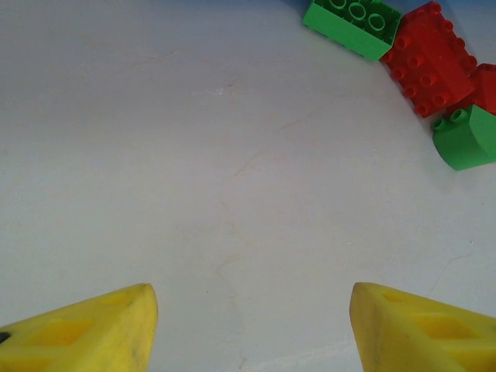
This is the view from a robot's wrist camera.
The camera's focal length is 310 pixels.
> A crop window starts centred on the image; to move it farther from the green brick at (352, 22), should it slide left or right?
Left.
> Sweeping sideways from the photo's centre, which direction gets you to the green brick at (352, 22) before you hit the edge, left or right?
Right.
